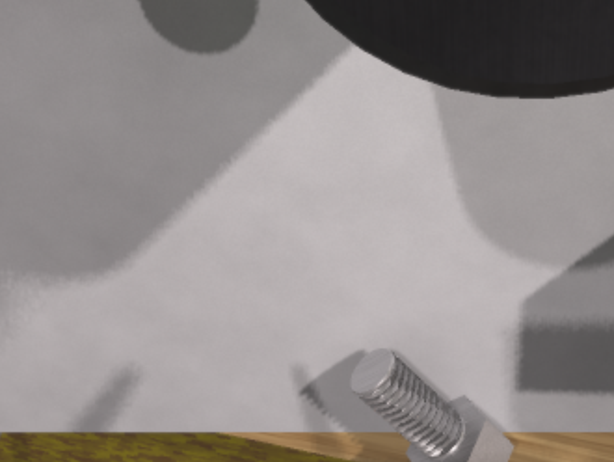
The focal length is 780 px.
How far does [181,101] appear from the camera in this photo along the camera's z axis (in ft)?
0.772

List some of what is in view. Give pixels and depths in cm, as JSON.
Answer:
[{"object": "bolt", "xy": [436, 429], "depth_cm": 27.7}]

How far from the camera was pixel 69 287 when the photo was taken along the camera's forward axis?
291mm

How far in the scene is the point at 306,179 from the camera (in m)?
0.246

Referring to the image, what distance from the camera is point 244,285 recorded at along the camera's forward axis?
27.8 centimetres

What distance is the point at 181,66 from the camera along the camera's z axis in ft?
0.747

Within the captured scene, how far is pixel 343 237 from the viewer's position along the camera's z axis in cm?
25.8

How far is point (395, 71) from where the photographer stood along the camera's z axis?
219 millimetres

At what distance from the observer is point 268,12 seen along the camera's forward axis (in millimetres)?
214
